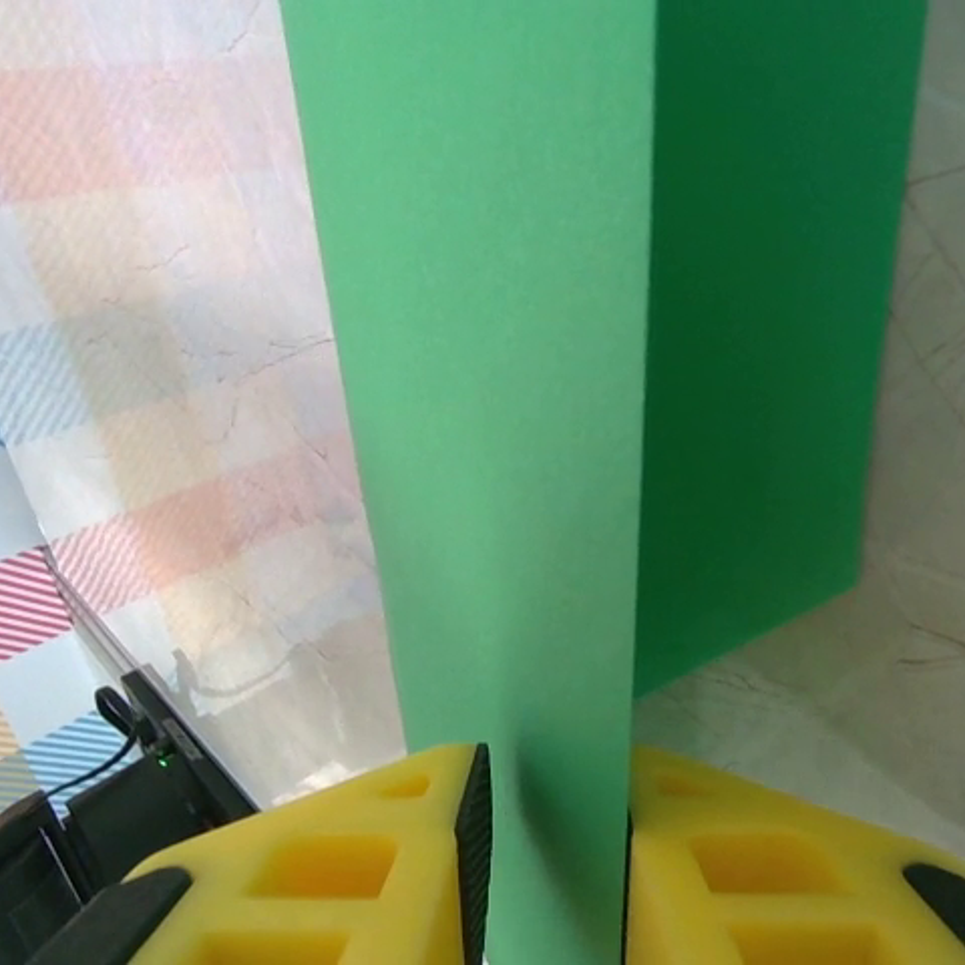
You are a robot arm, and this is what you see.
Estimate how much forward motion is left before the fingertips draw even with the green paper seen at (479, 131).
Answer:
~1.2 cm.
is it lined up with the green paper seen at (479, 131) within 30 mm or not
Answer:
No.
